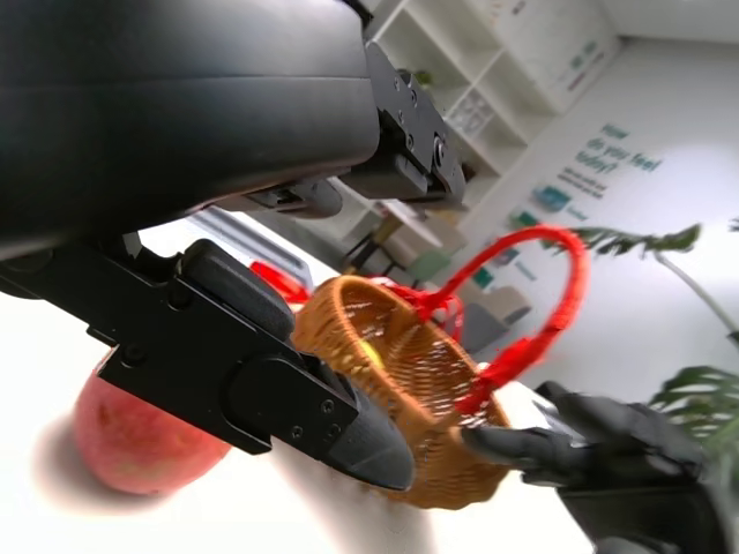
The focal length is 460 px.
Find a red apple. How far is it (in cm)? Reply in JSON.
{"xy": [142, 450], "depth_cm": 18.1}
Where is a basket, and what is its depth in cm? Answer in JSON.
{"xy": [427, 381], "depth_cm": 40.4}
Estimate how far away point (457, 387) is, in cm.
40.1
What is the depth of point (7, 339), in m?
0.229
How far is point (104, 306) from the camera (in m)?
0.078
